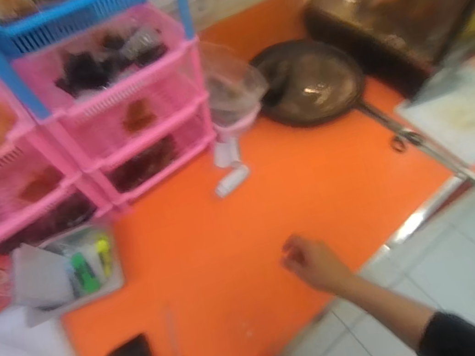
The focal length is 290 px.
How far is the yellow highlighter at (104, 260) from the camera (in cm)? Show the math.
Endpoints: (99, 239), (110, 275)
True size ≈ 8.1 cm
Size in the image = sqrt((110 - 99)^2 + (275 - 239)^2) = 38 px
Distance from the camera = focal length * true size / size in the image = 290 * 8.1 / 38 = 61.8 cm
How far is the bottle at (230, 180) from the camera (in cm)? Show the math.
Endpoints: (217, 195), (247, 166)
True size ≈ 10.4 cm
Size in the image = sqrt((247 - 217)^2 + (195 - 166)^2) = 42 px
Distance from the camera = focal length * true size / size in the image = 290 * 10.4 / 42 = 71.8 cm
